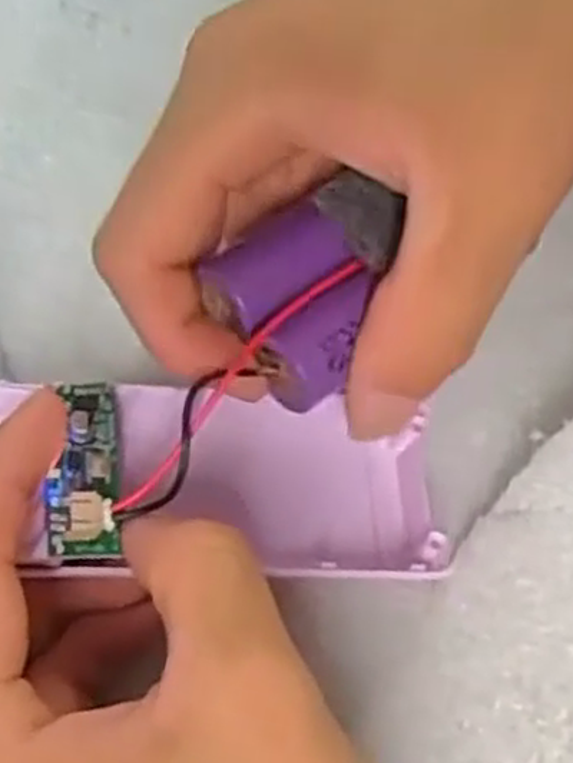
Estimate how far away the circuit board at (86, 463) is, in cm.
20.4
